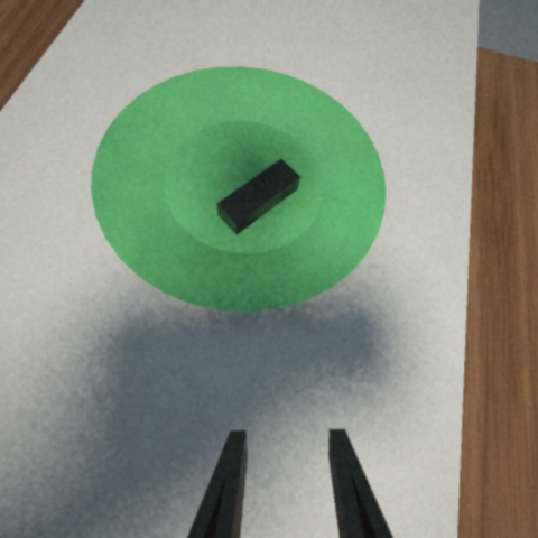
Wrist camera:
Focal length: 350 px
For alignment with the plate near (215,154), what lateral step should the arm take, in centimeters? 4.7 cm to the left
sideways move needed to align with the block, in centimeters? 1.6 cm to the left
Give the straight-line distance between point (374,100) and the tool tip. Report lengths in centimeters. 27.7 cm
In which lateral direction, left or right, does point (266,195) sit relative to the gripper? left
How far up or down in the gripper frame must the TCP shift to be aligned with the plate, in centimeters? 5.5 cm up
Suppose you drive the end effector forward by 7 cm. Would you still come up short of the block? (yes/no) yes
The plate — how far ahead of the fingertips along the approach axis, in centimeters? 19.1 cm
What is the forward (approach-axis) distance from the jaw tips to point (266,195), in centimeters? 15.5 cm
